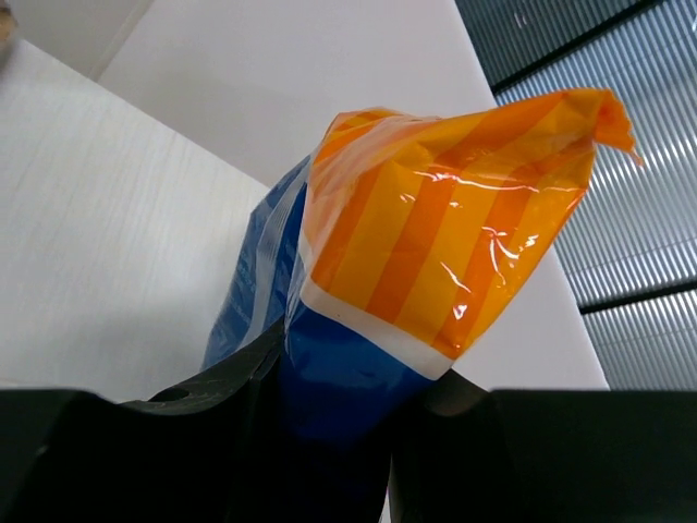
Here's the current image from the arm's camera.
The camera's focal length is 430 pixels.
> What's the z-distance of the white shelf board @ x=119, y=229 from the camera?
Depth: 26.7 cm.
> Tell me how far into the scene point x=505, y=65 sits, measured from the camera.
Point x=505, y=65 sits about 172.0 cm away.
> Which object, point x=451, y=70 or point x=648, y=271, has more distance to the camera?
Looks like point x=648, y=271.
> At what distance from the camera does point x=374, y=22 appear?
I'd say 33.4 cm.
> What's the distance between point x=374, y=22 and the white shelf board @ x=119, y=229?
About 24.3 cm apart.
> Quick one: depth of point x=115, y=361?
24.1 cm from the camera.
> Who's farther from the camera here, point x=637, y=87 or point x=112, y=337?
Point x=637, y=87, it's more distant.
